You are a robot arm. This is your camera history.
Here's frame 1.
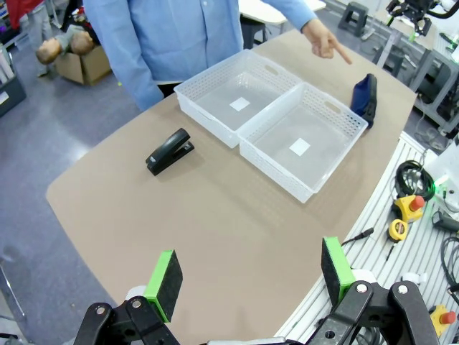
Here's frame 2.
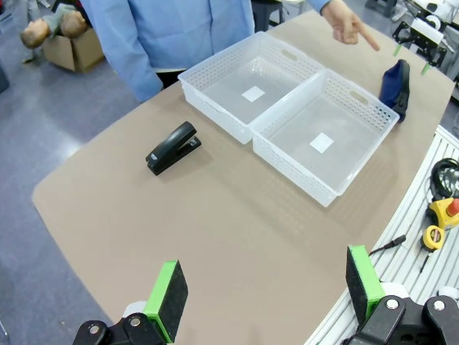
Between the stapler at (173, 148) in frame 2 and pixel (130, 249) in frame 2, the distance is 20.7 centimetres.
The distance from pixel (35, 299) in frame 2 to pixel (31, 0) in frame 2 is 240.2 centimetres.
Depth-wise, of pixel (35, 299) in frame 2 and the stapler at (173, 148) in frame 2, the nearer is the stapler at (173, 148) in frame 2.
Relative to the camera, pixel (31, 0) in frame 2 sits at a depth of 189.5 centimetres.
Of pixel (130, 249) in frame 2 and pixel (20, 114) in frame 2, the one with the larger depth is pixel (20, 114) in frame 2.
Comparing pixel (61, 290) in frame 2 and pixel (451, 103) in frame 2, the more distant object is pixel (451, 103) in frame 2.
